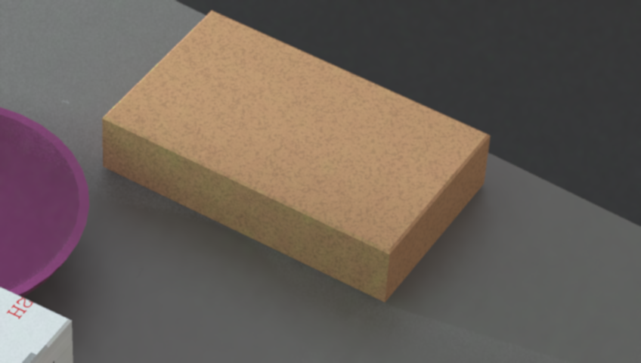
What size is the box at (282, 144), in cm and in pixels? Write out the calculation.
True size ≈ 10.8 cm
Edge pixels: (143, 77), (448, 224)
Size in pixels = √((448 - 143)² + (224 - 77)²) = 339 px
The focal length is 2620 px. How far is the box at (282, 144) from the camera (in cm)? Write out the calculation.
Distance from the camera = focal length × true size / size in pixels = 2620 × 10.8 / 339 = 83.5 cm
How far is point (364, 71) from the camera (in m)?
2.275
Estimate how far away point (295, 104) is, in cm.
83.1
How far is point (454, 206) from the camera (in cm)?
82.4
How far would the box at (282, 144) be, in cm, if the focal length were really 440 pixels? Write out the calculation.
Distance from the camera = focal length × true size / size in pixels = 440 × 10.8 / 339 = 14.0 cm
